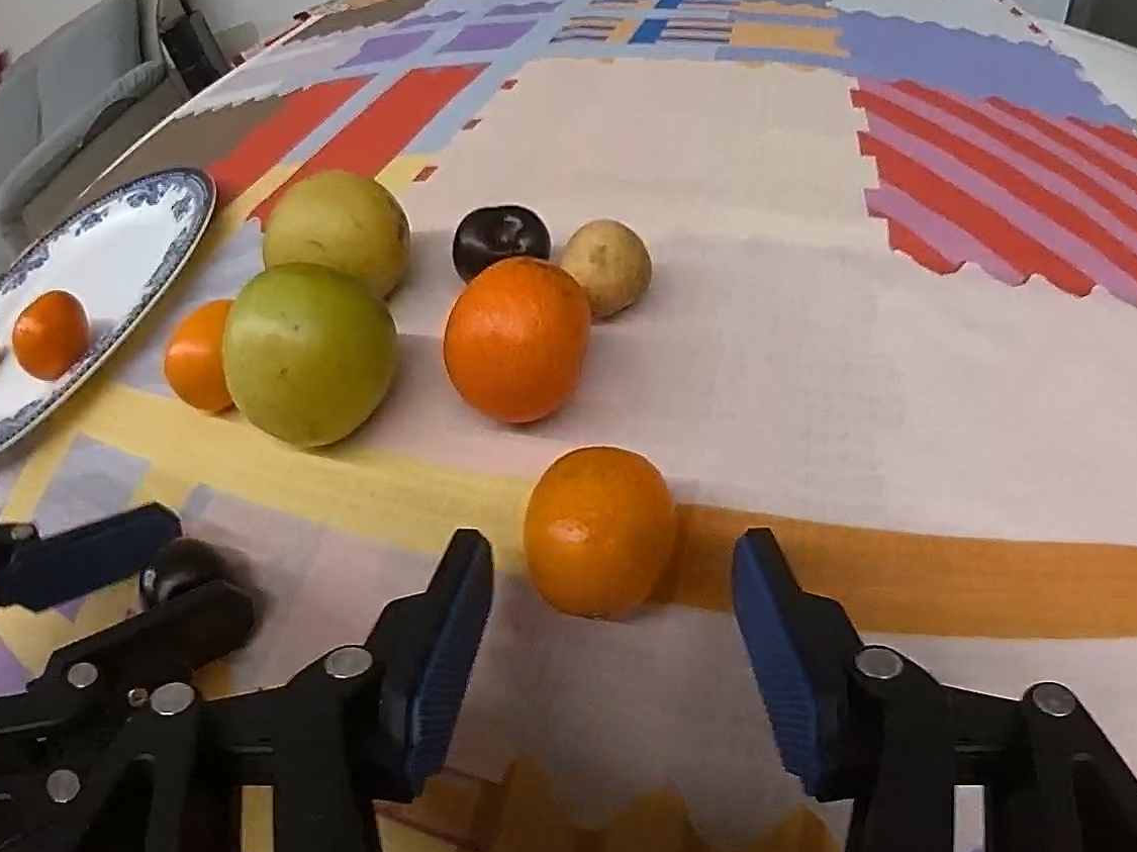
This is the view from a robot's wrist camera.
In the image, the plate at pixel (116, 253) is, relative to the orange at pixel (520, 325), on the left.
toward the orange at pixel (520, 325), the camera-relative depth direction for the plate at pixel (116, 253): closer
